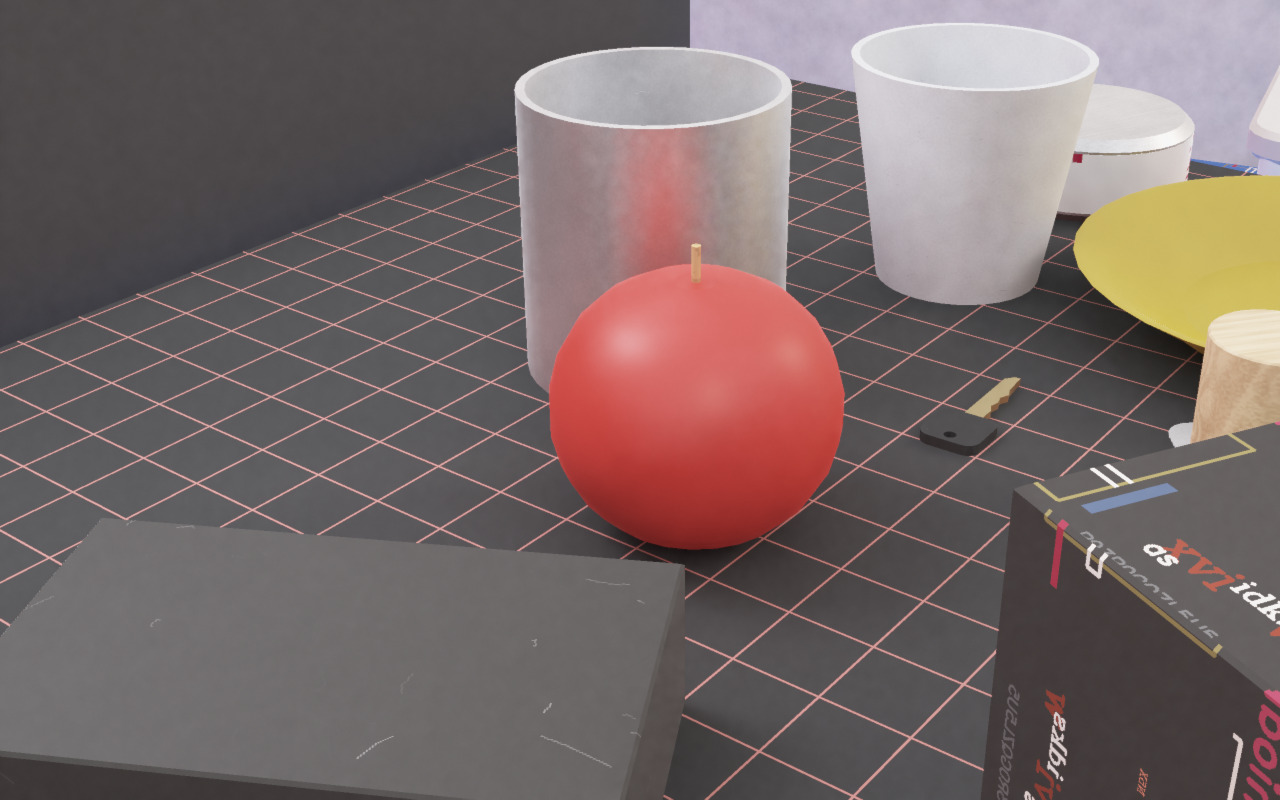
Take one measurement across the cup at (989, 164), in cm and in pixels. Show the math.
Physical size ≈ 7.2 cm
Edges: (864, 164), (1069, 164)
Apparent size = 1069 − 864 = 205 px
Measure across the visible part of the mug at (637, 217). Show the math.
Physical size ≈ 8.5 cm
Edges: (521, 223), (787, 210)
Apparent size = √((787 − 521)² + (223 − 210)²) = 266 px
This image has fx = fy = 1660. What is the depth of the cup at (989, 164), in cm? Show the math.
Distance from the camera = focal length × physical size ÷ apparent size = 1660 × 7.2 ÷ 205 = 58.3 cm
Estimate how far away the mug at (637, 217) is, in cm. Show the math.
Distance from the camera = focal length × physical size ÷ apparent size = 1660 × 8.5 ÷ 266 = 53.0 cm
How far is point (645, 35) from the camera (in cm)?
87.3
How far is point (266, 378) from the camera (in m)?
0.561
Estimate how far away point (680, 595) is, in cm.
37.9
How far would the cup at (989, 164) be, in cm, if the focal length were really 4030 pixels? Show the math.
Distance from the camera = focal length × physical size ÷ apparent size = 4030 × 7.2 ÷ 205 = 141.5 cm
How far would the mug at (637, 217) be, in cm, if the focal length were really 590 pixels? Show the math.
Distance from the camera = focal length × physical size ÷ apparent size = 590 × 8.5 ÷ 266 = 18.9 cm
